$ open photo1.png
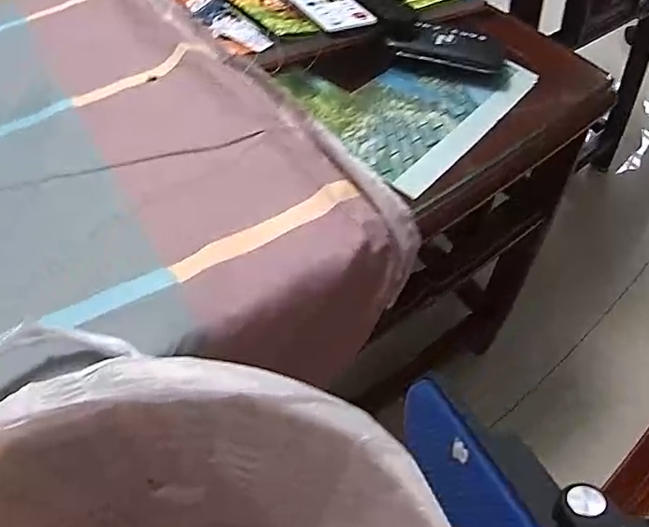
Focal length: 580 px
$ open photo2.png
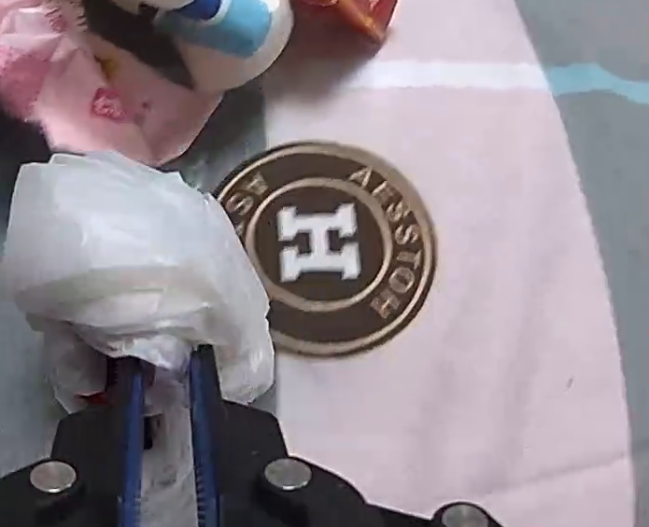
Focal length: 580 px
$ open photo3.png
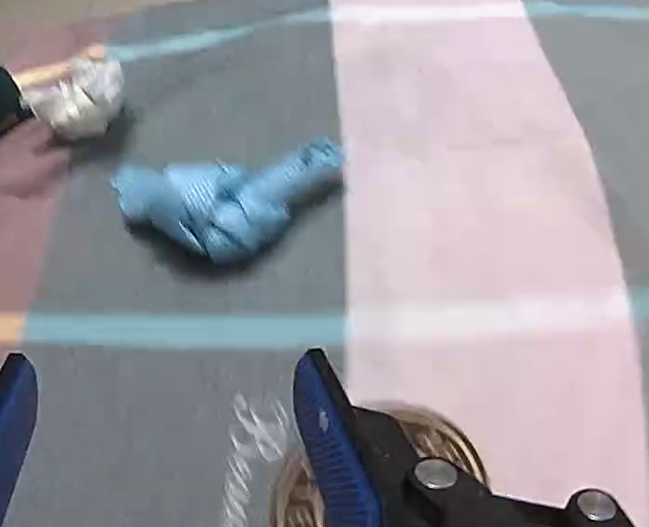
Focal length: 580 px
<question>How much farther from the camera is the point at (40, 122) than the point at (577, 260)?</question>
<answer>~6.6 cm</answer>
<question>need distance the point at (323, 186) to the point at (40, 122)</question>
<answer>~18.2 cm</answer>
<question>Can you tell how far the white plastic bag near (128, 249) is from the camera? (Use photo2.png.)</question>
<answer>~10.9 cm</answer>
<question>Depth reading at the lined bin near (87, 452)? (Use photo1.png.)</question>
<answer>~27.3 cm</answer>
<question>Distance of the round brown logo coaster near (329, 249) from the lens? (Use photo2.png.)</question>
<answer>~19.6 cm</answer>
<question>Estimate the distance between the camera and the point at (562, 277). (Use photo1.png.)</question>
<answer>~92.5 cm</answer>
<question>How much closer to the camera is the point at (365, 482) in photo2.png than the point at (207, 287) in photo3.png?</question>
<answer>9.1 cm</answer>
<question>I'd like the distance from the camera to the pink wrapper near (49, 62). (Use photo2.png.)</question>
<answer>~15.1 cm</answer>
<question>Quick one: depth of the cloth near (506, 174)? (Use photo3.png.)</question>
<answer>~27.6 cm</answer>
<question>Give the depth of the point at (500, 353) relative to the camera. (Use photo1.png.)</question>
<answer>~83.1 cm</answer>
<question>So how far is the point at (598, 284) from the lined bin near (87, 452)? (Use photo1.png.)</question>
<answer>~88.3 cm</answer>
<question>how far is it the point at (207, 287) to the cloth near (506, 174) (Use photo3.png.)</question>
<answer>~15.6 cm</answer>
